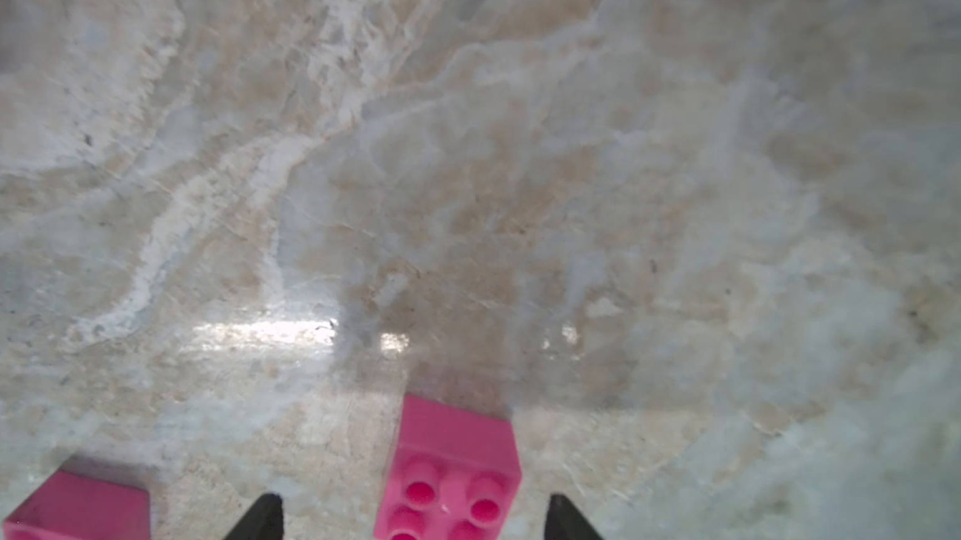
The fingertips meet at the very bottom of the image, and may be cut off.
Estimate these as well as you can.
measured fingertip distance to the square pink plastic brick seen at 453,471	1.2 centimetres
